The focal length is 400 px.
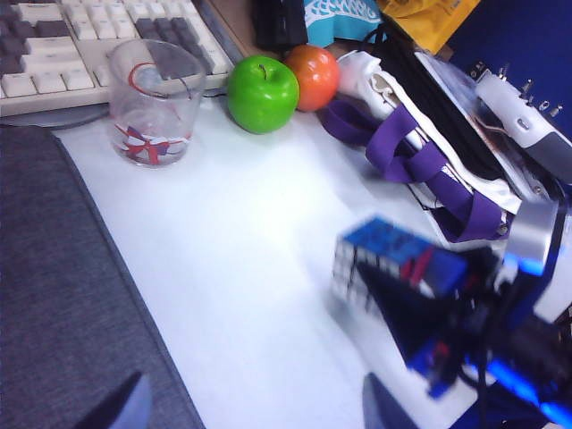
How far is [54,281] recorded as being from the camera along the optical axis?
28.5 centimetres

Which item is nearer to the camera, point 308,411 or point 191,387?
point 191,387

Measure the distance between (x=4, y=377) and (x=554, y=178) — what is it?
645 millimetres

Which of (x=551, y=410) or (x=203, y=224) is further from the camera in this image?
(x=203, y=224)

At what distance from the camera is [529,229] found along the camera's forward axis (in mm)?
240

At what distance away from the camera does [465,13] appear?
1.981 ft

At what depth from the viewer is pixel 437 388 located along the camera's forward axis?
0.278 metres

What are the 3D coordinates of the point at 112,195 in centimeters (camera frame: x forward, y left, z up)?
(36.3, 16.2, 1.8)

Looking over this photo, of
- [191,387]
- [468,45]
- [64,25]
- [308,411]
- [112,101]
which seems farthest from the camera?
[468,45]

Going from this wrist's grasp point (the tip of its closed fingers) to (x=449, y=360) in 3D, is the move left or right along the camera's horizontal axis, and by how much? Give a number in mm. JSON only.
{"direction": "right", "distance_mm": 114}

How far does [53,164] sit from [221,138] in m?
0.171

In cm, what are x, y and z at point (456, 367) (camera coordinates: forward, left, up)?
(27.6, -11.0, -10.3)

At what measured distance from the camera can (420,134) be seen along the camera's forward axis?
18.79 inches

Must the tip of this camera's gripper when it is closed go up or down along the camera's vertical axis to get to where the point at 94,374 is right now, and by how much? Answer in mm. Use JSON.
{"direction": "down", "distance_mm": 65}

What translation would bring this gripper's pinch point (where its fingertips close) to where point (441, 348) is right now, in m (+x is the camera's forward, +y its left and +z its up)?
(0.180, -0.109, -0.051)

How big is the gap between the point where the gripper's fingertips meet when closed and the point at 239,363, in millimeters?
243

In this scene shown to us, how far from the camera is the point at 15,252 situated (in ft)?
0.938

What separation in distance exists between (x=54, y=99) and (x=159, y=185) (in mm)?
115

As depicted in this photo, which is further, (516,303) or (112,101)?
(112,101)

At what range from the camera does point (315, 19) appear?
55.1 centimetres

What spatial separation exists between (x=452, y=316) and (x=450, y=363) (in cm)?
3.1

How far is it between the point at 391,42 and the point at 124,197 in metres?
0.411

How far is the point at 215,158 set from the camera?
43.2 cm

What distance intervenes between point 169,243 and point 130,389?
0.282 meters

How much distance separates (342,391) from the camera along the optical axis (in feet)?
1.116

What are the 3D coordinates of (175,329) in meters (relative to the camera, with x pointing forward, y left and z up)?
(0.318, 0.092, -0.089)

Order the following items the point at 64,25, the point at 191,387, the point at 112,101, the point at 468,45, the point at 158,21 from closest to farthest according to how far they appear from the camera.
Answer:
1. the point at 191,387
2. the point at 112,101
3. the point at 64,25
4. the point at 158,21
5. the point at 468,45
